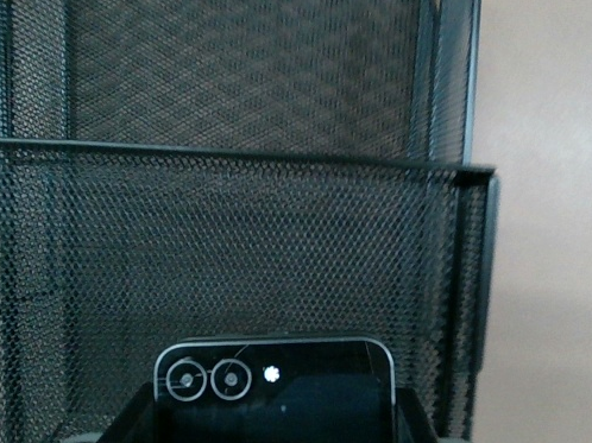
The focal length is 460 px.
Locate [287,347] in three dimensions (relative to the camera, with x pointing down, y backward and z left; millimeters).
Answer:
(38, -138, 3)

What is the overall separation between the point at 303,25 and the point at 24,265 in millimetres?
229

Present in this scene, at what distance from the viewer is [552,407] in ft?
1.090

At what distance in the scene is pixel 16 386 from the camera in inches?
10.84

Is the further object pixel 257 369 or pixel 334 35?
pixel 334 35

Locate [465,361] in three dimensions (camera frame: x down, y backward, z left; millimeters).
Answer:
(60, -192, -73)

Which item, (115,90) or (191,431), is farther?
(115,90)

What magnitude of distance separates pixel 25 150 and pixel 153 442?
120 millimetres

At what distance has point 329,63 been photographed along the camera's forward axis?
0.313 m

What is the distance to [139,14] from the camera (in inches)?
12.31

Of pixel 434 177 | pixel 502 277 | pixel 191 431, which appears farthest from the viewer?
pixel 502 277

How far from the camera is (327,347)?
13.8cm

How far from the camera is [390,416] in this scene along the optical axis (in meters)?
0.135

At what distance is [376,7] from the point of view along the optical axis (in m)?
0.309

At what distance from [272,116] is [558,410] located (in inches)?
11.90

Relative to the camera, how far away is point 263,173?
199 millimetres

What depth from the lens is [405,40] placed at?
310 millimetres

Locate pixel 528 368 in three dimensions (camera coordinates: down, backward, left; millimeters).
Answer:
(110, -331, -173)

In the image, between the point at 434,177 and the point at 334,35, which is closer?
the point at 434,177

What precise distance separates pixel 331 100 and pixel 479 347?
193mm

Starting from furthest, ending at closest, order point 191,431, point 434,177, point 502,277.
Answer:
1. point 502,277
2. point 434,177
3. point 191,431

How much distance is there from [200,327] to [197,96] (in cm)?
15.7

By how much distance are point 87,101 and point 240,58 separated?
108 millimetres
